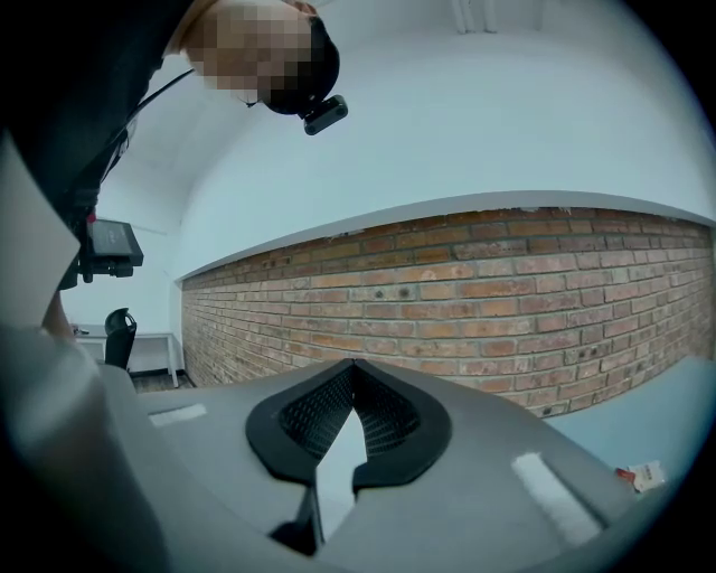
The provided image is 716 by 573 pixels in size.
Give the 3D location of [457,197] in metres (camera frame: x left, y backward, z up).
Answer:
(-0.229, -0.336, 0.199)

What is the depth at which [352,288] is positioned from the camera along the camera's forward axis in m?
0.574

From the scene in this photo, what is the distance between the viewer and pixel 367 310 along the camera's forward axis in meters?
0.546

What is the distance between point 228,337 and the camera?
922 mm

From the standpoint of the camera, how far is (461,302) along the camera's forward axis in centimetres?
42.8

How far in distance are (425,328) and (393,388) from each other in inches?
17.26

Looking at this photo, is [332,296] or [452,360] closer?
[452,360]

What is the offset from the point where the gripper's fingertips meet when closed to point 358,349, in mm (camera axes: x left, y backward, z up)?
(-5, -439, -175)

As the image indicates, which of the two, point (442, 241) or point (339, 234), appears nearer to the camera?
point (442, 241)

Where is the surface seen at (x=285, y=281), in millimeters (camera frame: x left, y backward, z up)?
(328, -716, 5)

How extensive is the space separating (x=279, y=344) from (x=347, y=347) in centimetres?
36.1

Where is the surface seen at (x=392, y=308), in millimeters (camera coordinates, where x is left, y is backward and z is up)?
(-103, -512, -80)

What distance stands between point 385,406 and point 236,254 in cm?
93.0

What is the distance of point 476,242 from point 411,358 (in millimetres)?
395

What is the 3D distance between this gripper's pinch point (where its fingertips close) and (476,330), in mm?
454

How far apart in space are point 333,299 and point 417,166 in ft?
1.624

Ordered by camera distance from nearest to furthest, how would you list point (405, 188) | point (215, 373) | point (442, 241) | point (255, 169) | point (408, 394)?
point (408, 394)
point (405, 188)
point (442, 241)
point (255, 169)
point (215, 373)

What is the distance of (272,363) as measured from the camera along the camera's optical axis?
719mm

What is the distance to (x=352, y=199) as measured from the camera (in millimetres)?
444

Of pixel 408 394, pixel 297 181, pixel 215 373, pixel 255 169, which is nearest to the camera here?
pixel 408 394

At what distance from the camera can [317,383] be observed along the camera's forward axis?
7.6 centimetres

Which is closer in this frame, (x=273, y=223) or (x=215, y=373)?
(x=273, y=223)

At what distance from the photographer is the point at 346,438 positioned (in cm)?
38.7

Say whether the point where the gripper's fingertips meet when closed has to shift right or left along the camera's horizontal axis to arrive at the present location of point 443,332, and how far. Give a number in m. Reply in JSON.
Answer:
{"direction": "right", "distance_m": 0.250}

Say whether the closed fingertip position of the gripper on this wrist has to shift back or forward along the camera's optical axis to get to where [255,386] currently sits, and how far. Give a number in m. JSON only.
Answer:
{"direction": "back", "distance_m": 0.039}

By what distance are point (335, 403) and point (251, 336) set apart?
0.948 m

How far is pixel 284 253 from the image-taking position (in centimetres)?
73.6
